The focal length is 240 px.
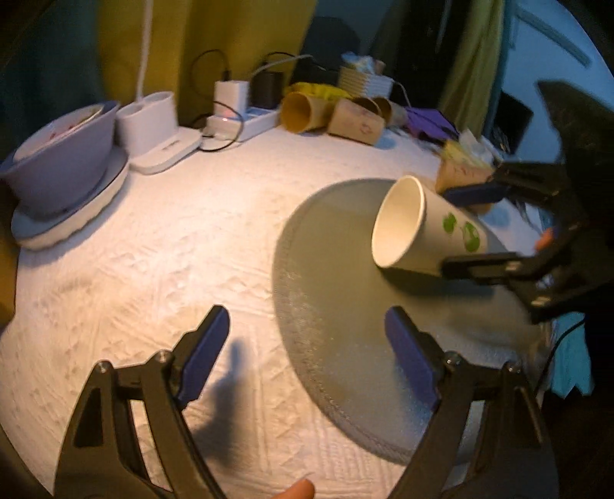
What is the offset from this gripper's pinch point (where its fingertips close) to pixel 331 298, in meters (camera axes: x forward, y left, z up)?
(0.028, -0.018, 0.002)

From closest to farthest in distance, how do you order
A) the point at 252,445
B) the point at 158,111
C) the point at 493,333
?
the point at 252,445 < the point at 493,333 < the point at 158,111

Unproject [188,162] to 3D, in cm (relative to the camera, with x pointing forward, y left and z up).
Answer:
(24.9, 14.4, 10.7)

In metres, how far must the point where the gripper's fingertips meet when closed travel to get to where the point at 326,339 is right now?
0.03

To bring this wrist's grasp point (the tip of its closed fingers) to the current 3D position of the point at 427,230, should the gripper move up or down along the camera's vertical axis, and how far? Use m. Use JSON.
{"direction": "up", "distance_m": 0.047}

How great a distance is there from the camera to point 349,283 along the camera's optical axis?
0.17m

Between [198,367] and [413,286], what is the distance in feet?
0.55

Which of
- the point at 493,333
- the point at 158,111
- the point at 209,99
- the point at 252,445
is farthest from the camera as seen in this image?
the point at 209,99

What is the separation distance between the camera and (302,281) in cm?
16.4

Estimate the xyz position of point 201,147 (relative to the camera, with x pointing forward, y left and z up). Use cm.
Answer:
(27.9, 14.3, 14.2)

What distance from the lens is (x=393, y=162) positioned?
34.3 cm

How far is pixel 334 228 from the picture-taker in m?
0.21

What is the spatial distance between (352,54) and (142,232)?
0.54 m

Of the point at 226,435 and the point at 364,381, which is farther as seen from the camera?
the point at 364,381

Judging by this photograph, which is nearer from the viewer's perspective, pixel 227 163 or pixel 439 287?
pixel 439 287

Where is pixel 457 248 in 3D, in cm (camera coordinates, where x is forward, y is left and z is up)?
(14.1, -10.7, 0.2)

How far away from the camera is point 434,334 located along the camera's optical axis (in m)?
0.15

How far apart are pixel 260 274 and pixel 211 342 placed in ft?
0.26

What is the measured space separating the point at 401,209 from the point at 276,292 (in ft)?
0.38

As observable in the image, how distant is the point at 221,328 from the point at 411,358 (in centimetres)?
8.6

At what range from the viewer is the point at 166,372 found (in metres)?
0.06

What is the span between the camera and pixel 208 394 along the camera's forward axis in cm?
10.3

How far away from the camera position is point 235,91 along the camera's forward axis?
26.4 cm

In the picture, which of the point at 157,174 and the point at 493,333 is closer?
the point at 493,333

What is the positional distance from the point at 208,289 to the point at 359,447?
0.14 metres

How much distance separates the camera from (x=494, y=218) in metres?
0.29

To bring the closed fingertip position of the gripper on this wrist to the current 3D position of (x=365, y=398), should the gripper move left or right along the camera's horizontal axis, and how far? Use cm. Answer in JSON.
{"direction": "right", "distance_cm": 3.5}
